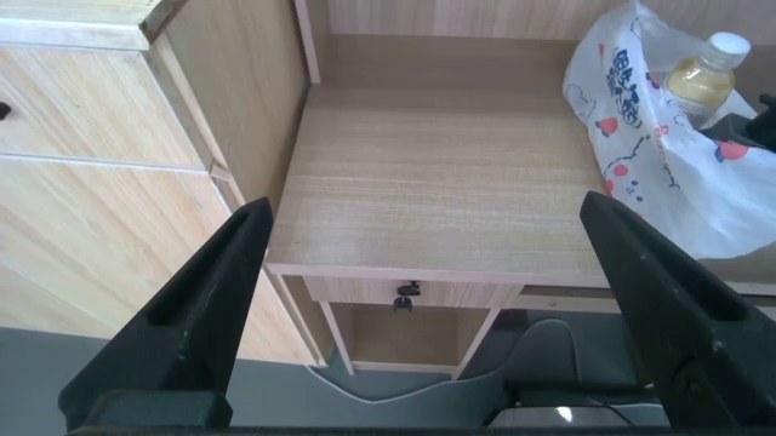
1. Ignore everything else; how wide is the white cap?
36 mm
